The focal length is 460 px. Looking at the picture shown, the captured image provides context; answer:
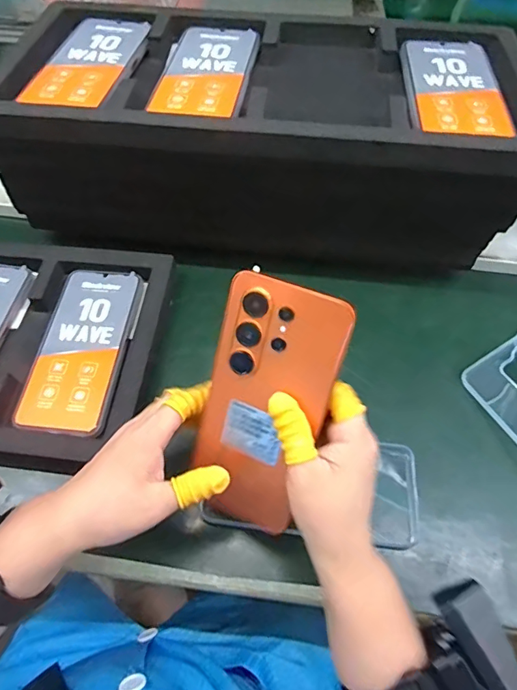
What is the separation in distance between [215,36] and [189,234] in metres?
0.201

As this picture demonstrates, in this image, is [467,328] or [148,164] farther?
[467,328]

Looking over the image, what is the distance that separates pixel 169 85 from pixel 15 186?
0.591ft

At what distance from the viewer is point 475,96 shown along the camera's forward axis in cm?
40.2

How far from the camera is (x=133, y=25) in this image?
1.516 ft

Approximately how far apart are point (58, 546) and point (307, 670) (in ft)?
0.922

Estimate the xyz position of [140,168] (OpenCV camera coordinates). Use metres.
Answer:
(-0.109, -0.164, 0.414)

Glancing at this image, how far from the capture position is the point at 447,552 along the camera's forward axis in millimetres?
376

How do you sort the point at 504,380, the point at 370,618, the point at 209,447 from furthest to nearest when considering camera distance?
the point at 504,380 > the point at 209,447 > the point at 370,618

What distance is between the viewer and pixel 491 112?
38.7 centimetres

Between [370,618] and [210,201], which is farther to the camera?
[210,201]

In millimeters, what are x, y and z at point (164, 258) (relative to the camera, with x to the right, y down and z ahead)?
(-98, -90, 472)

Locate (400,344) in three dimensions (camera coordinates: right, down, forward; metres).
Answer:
(0.141, -0.002, 0.469)

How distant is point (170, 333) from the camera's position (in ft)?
1.537

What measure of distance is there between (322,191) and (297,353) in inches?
8.18

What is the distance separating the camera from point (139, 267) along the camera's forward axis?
473 millimetres

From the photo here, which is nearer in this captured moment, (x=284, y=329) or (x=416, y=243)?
(x=284, y=329)

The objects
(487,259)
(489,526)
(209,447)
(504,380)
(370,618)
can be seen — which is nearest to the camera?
(370,618)

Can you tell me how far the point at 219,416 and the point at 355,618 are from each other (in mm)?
141

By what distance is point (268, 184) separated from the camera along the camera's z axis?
16.27 inches

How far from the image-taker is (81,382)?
41.4cm

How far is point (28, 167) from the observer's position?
416 mm
